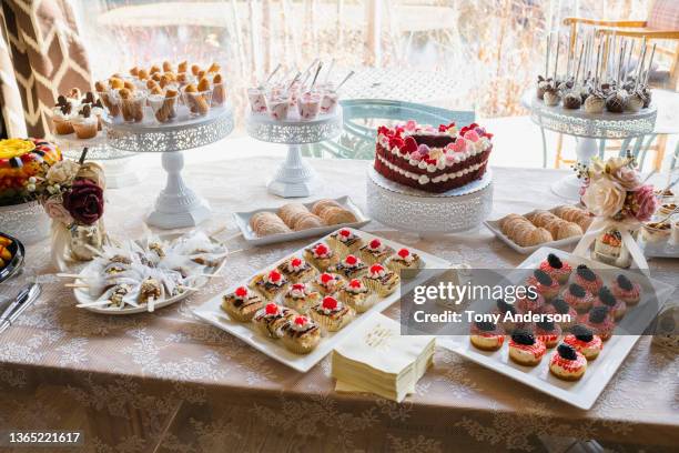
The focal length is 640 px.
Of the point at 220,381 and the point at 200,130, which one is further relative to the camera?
the point at 200,130

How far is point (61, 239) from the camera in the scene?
65.9 inches

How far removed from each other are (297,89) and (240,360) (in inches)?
39.3

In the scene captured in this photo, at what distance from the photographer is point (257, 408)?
132cm

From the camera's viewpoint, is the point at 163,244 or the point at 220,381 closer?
the point at 220,381

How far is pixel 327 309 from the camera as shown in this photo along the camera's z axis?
1.45 m

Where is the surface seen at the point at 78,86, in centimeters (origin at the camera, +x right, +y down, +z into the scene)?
(-118, -64, 288)

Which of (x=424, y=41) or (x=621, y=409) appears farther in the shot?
(x=424, y=41)

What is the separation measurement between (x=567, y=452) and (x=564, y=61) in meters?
3.84

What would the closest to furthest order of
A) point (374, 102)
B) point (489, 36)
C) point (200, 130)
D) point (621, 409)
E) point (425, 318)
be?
point (621, 409), point (425, 318), point (200, 130), point (374, 102), point (489, 36)

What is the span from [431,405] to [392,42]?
12.4 feet

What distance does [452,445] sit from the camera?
4.86 feet

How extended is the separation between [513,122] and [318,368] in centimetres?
390

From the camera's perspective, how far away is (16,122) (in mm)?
2770

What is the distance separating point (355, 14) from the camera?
4539 mm

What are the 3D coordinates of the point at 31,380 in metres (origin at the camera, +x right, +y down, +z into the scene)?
(-0.68, 0.34, 1.40)

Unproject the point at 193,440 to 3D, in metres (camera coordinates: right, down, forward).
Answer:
(-0.35, 0.51, 1.50)

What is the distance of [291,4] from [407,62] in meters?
0.95

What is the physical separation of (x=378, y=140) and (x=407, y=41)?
308cm

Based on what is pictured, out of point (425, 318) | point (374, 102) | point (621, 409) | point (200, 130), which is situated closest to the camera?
point (621, 409)

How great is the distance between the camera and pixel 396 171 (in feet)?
5.80

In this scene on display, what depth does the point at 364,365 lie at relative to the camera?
1.26 metres

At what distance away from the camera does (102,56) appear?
4.43 metres
